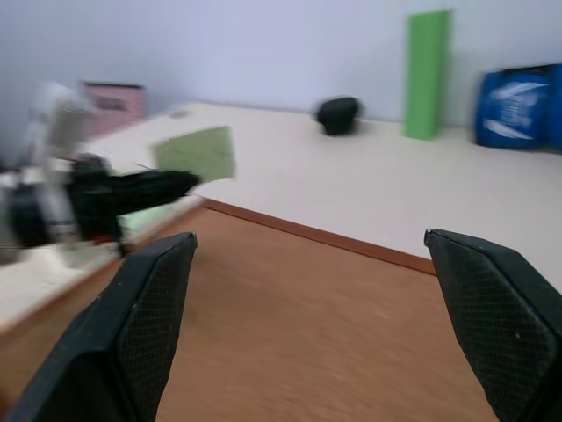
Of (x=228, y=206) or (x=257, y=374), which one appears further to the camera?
(x=228, y=206)

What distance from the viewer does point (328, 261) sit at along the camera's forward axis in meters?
0.32

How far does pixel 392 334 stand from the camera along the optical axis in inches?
9.72

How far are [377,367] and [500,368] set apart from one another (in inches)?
6.89

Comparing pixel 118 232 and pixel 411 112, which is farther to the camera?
pixel 411 112

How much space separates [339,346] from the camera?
0.798ft

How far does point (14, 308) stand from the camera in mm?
331

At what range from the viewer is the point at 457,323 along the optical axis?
0.09 m

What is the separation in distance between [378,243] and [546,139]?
0.32m

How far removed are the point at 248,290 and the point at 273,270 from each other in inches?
1.29

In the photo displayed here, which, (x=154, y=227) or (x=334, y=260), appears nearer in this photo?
(x=334, y=260)

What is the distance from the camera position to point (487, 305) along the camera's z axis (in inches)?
2.87

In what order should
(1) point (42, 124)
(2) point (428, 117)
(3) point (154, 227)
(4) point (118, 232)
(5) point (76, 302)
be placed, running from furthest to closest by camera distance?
(2) point (428, 117) > (3) point (154, 227) > (5) point (76, 302) > (4) point (118, 232) > (1) point (42, 124)

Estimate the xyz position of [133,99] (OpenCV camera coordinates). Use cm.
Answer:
(-42.9, -33.7, 103.4)

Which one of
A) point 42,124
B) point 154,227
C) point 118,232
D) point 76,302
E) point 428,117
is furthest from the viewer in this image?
point 428,117

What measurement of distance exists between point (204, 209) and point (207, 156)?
0.14m

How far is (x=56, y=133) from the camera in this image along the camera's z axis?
0.22m

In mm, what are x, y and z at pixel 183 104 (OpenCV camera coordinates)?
(-258, -299, 960)

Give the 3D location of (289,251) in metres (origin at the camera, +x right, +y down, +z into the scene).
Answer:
(0.013, 0.039, 0.344)

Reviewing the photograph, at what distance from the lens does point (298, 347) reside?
247 mm

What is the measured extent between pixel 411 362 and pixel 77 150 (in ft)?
0.88

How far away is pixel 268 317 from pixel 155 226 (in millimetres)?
205

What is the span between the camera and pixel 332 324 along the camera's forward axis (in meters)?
0.26
